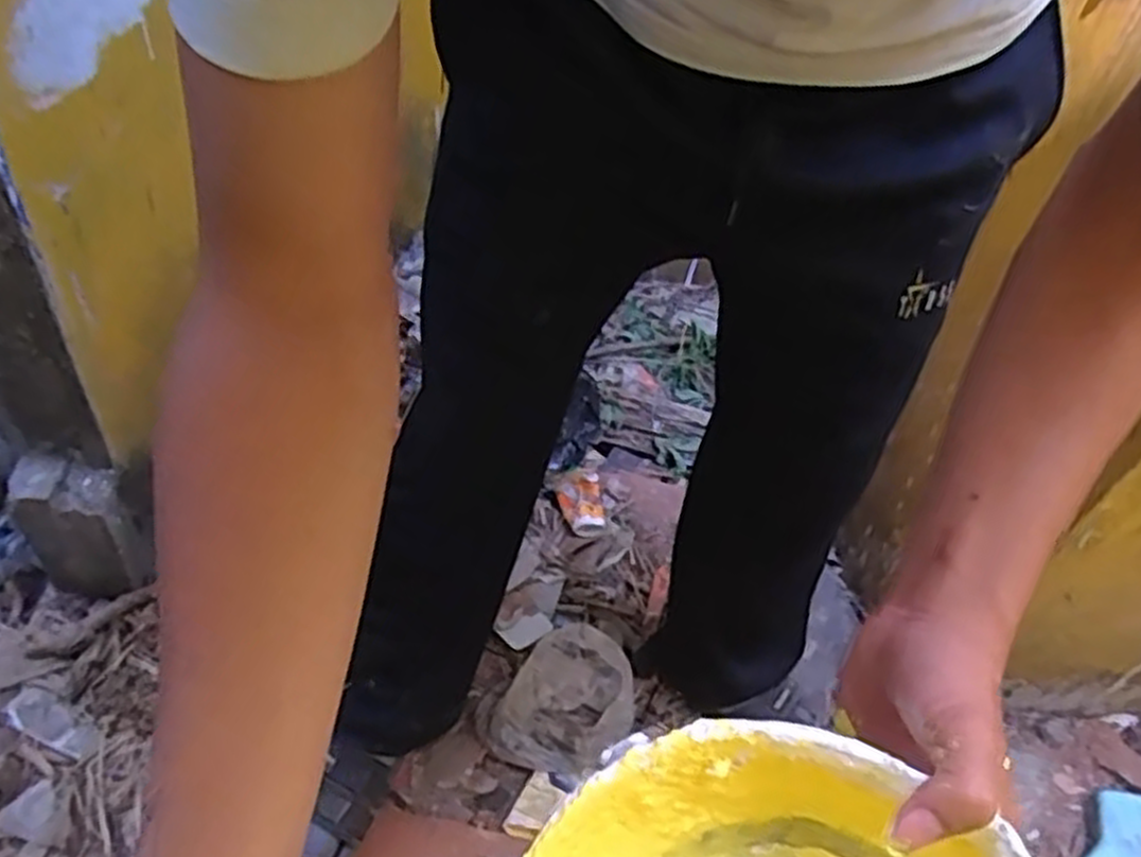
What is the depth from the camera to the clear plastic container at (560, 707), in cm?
93.4
